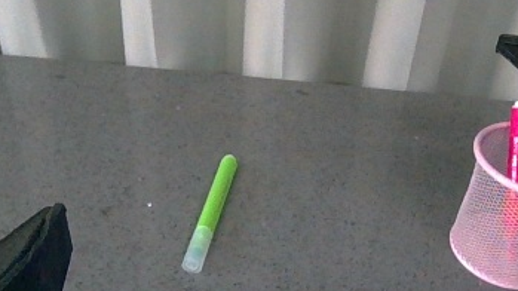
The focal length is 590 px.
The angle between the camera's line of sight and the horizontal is 35 degrees.
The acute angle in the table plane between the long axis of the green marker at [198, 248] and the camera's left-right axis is 79 degrees.
